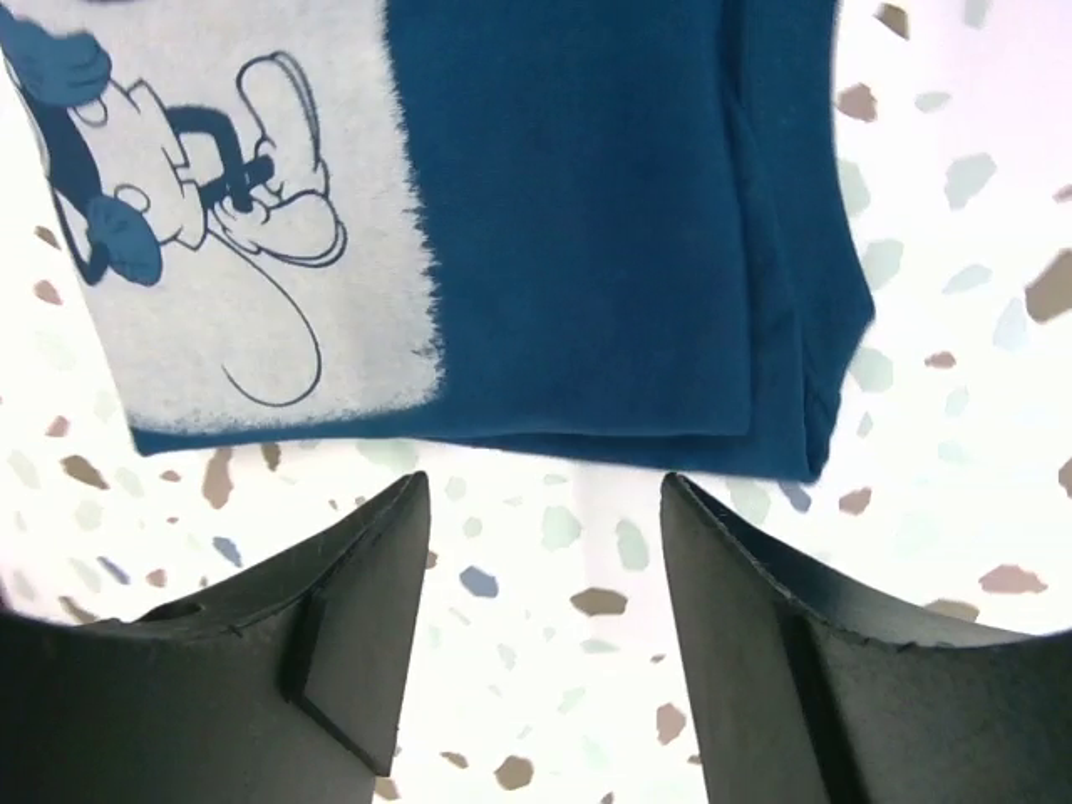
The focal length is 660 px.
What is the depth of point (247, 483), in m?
0.25
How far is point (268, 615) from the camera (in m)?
0.07
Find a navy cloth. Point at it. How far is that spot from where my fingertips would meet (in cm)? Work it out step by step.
Where the fingertips would meet: pixel (543, 491), depth ≈ 14.9 cm
Navy cloth: pixel (649, 292), depth ≈ 17.4 cm
Ahead = object depth − fingertip depth = 17.4 − 14.9 = 2.5 cm
Right of the fingertips ≈ 2.8 cm
Down from the fingertips ≈ -5.0 cm
Straight-line distance = √(ahead² + right² + down²) = √(2.5² + 2.8² + (-5.0)²) = 6.3 cm
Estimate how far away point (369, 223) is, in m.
0.17
